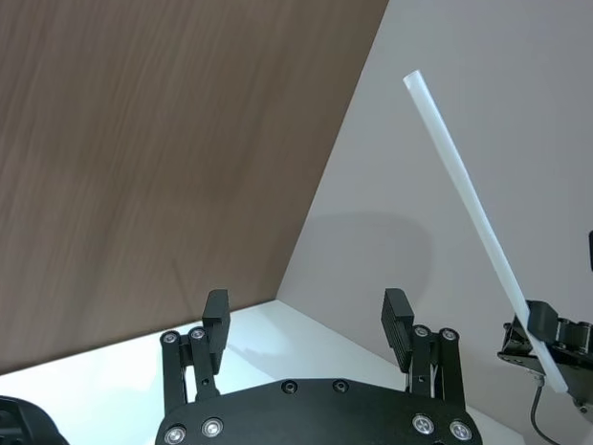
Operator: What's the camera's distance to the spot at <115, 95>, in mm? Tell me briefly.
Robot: The spot at <115, 95> sits 327 millimeters from the camera.
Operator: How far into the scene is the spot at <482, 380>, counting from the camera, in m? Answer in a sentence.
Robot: Along the camera's viewing axis, the spot at <482, 380> is 0.604 meters out.
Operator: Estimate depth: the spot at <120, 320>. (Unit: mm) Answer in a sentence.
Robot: From where the picture was taken, the spot at <120, 320> is about 440 millimeters away.
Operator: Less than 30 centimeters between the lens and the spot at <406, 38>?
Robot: no
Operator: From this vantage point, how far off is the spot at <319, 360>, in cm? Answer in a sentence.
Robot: The camera is separated from the spot at <319, 360> by 62.3 centimeters.
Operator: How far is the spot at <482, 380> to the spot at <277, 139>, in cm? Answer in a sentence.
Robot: A straight line from the spot at <482, 380> to the spot at <277, 139> would be 50.4 centimeters long.
